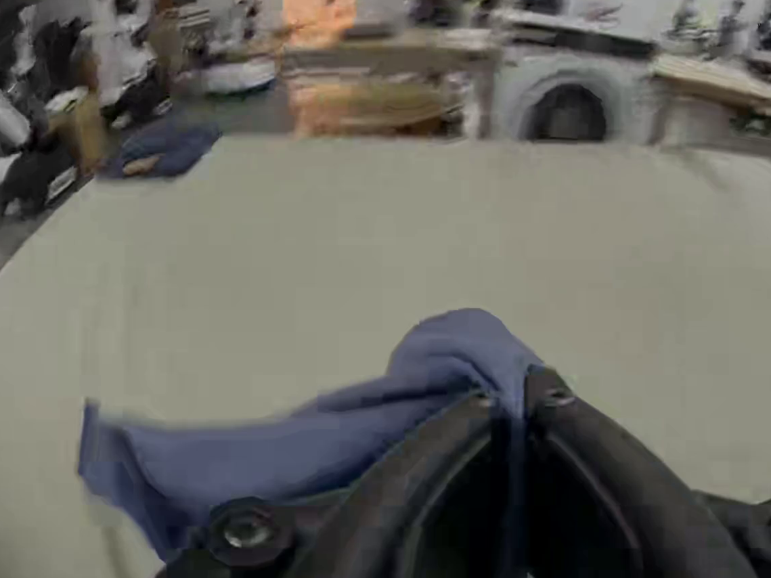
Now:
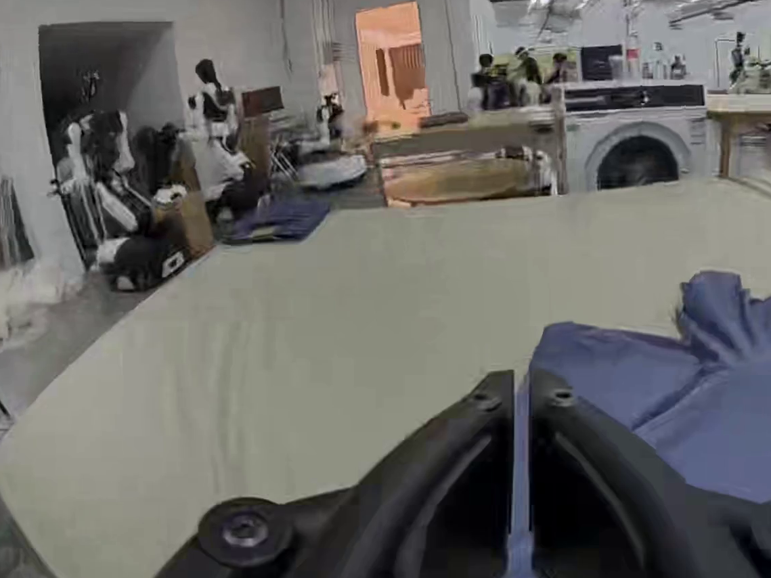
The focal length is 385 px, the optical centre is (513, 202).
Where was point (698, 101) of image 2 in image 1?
[645, 58]
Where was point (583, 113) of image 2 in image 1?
[525, 50]
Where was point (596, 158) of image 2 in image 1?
[528, 100]
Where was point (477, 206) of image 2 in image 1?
[390, 144]
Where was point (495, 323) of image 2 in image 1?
[404, 326]
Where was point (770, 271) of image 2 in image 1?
[719, 283]
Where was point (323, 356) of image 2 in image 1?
[194, 359]
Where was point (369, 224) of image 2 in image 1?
[262, 157]
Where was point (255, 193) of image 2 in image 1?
[154, 99]
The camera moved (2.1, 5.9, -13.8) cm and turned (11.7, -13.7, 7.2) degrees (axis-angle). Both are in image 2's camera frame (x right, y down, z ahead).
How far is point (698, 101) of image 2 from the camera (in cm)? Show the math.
In image 1: (645, 58)
Lens distortion: too large to triangulate
Depth ≈ 137.9 cm
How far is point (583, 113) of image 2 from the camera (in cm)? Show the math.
In image 1: (525, 50)
Lens distortion: too large to triangulate
Depth ≈ 140.0 cm
